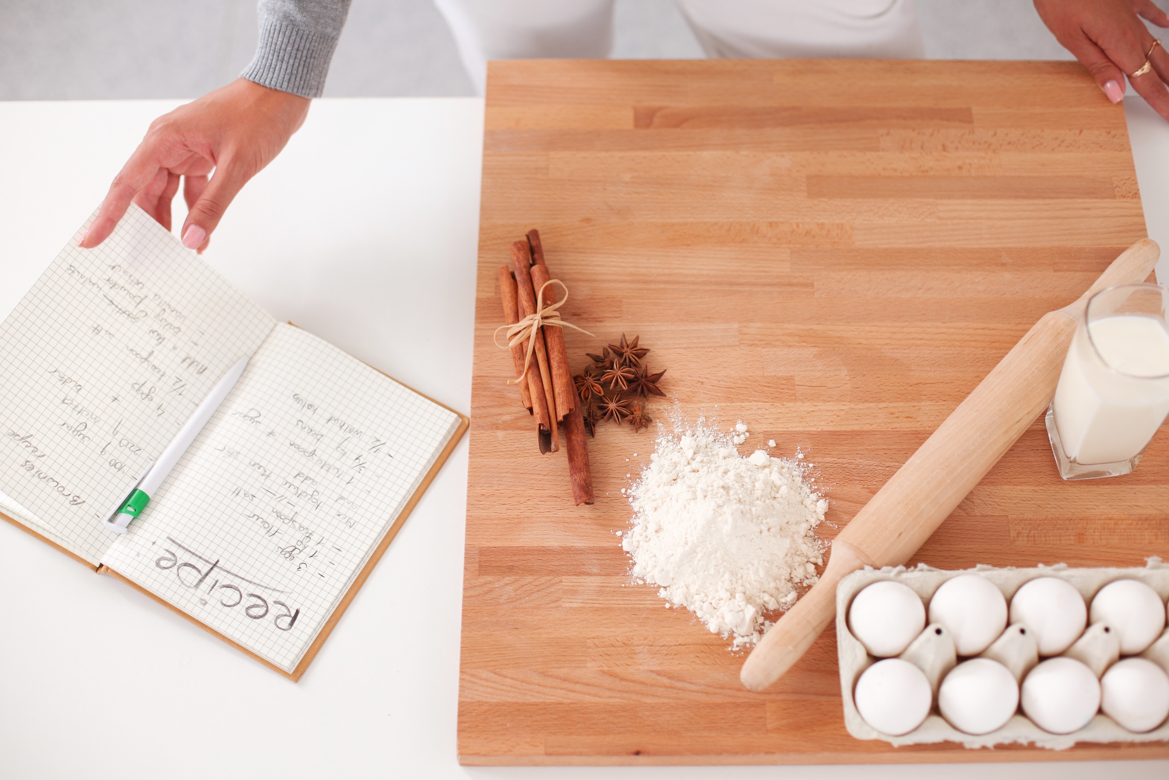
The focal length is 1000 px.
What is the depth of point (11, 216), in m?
0.758
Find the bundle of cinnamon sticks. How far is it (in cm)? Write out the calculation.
Location: (544, 361)
Edges: (516, 242), (579, 502)
Apparent size = sqrt((579 - 516)^2 + (502 - 242)^2) = 268 px
Actual size: about 17.1 cm
Depth = focal length * actual size / apparent size = 1000 * 17.1 / 268 = 63.8 cm
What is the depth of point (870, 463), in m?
0.627
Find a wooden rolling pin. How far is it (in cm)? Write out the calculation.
Location: (939, 470)
Edges: (746, 684), (1149, 242)
Apparent size = sqrt((1149 - 746)^2 + (684 - 242)^2) = 598 px
Actual size: about 35.1 cm
Depth = focal length * actual size / apparent size = 1000 * 35.1 / 598 = 58.7 cm
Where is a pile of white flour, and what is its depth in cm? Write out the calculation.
Location: (723, 529)
Edges: (659, 435), (776, 608)
Apparent size = sqrt((776 - 659)^2 + (608 - 435)^2) = 209 px
Actual size: about 12.5 cm
Depth = focal length * actual size / apparent size = 1000 * 12.5 / 209 = 59.8 cm
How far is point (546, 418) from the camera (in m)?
0.629
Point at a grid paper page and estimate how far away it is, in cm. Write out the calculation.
Location: (284, 496)
Edges: (186, 612), (386, 377)
Apparent size = sqrt((386 - 186)^2 + (612 - 377)^2) = 309 px
Actual size: about 20.1 cm
Depth = focal length * actual size / apparent size = 1000 * 20.1 / 309 = 65.0 cm
